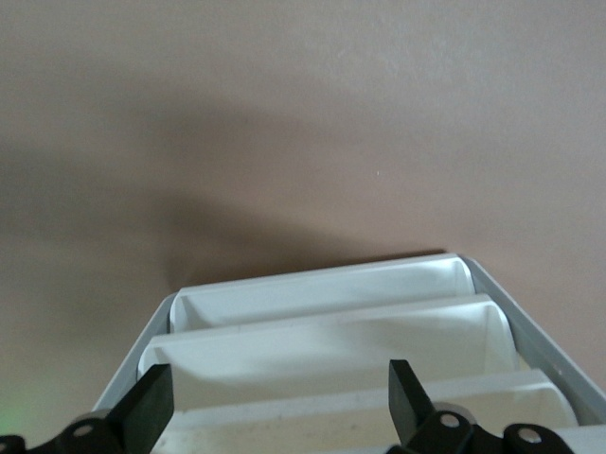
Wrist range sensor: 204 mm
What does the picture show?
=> A white plastic unit with several tiered compartments in a grey frame sits against a plain brownish surface, with two black gripper fingers at the bottom edge.
So how far away from us is point 539,432 in this picture? Give it in cm. Leave out the unit.
=> 9.4
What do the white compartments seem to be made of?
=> They seem to be made of plastic.
For this image, determine the depth of the stacked drawer fronts at 321,344. Give it in cm. Leave out the unit.
=> 26.3
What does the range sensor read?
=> The wrist range sensor reads 204 mm.
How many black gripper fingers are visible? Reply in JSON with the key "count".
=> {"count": 2}
